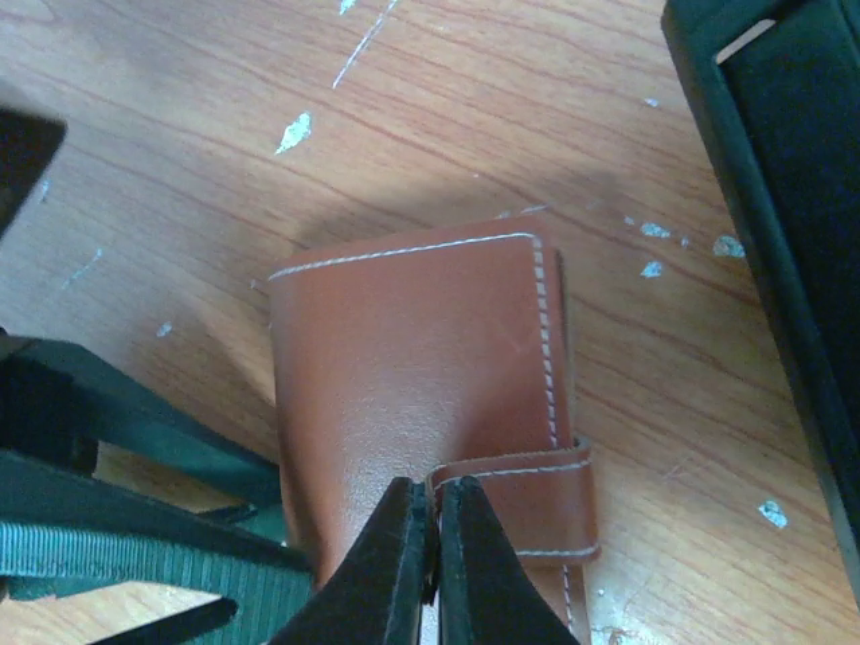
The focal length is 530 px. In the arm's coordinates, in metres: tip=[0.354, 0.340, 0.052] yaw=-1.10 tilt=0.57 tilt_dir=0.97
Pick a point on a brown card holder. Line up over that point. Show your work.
Brown card holder: at (419, 341)
Spot straight below the gripper: (467, 467)
Offset right in the image ~ -0.011 m
Offset up in the image ~ 0.028 m
Image right, in the arm's axes = (cos(yaw), sin(yaw)) = (cos(-1.10), sin(-1.10)) = (0.454, -0.891)
Image up, in the arm's axes = (-sin(yaw), cos(yaw)) = (0.891, 0.454)
Move = offset right * image right + offset up * image up = -0.011 * (0.454, -0.891) + 0.028 * (0.891, 0.454) = (0.020, 0.023) m
Goal = tip + move = (0.354, 0.340) + (0.020, 0.023) = (0.374, 0.363) m
Length of the move = sqrt(0.020**2 + 0.023**2) = 0.030 m
Lined up before moving (within 0.02 m)? 0.030 >= 0.02, so no
